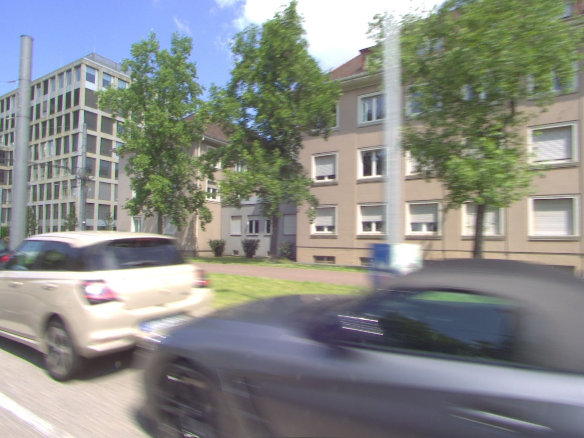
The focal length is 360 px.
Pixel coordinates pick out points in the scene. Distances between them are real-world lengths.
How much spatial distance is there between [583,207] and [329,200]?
46.6 ft

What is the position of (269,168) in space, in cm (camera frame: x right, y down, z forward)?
(-113, -253, 1868)

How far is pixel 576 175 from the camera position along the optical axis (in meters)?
17.7

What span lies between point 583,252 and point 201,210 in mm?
23627

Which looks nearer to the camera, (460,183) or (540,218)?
(460,183)

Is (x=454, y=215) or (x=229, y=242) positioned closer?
(x=454, y=215)

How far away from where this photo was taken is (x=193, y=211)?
89.2 ft

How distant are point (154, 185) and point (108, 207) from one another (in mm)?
46242

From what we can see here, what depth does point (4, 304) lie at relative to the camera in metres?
4.48

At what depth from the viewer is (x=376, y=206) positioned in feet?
77.3

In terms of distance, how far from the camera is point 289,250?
89.8ft

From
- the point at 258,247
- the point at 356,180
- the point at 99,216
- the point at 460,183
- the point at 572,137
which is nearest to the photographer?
the point at 460,183

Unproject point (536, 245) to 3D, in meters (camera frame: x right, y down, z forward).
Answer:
(12.84, 1.32, 18.41)

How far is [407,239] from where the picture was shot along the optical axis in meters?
22.1

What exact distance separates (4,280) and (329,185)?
71.6 feet

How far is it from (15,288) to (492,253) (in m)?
21.0

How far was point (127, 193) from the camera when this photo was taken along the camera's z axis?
3596 centimetres

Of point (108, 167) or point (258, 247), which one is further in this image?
point (108, 167)

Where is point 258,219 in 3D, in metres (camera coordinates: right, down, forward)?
(-2.87, 0.08, 31.03)

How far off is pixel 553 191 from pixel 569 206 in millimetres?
1058

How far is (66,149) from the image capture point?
63821 mm

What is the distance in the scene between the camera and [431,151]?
13590mm

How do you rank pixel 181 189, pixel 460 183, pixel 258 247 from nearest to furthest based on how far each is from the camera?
pixel 460 183 → pixel 181 189 → pixel 258 247
